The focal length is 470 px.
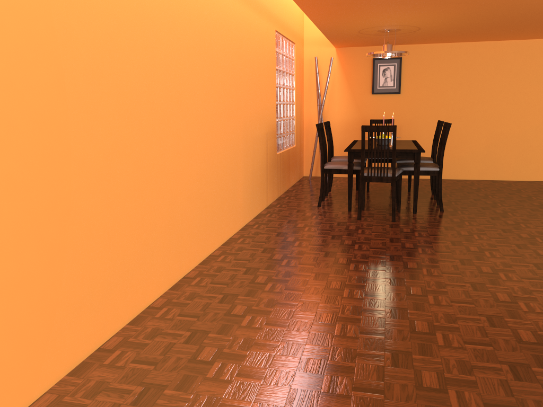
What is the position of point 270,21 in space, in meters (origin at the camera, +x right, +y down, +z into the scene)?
(-0.01, -1.73, 4.48)

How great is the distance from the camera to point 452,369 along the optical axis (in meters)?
1.73

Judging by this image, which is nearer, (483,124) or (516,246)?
(516,246)

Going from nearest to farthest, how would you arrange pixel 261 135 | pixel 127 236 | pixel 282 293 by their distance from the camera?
pixel 127 236 → pixel 282 293 → pixel 261 135

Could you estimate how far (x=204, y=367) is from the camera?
5.78 ft

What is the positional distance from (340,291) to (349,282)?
146 mm

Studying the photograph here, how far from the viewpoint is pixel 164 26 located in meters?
2.38

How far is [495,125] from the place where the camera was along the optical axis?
233 inches

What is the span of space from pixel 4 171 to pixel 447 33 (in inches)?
193

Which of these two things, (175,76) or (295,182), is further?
(295,182)

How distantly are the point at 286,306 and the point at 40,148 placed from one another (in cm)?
131

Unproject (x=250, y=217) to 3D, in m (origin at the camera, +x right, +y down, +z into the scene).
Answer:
(-0.18, 0.12, 4.03)

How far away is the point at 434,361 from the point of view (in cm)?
178

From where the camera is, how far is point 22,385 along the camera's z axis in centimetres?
151

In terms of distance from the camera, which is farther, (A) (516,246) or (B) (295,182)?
(B) (295,182)

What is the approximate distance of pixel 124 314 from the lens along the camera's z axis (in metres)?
2.10

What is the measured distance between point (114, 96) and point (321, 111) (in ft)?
14.3

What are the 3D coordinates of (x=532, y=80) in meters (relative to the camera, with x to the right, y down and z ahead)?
(3.17, -1.49, 5.73)

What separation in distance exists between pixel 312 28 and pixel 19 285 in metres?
5.54

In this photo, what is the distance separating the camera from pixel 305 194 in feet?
17.2

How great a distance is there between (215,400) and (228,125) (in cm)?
221

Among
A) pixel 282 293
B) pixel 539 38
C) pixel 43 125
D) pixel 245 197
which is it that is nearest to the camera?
pixel 43 125

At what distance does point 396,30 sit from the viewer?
15.9 feet
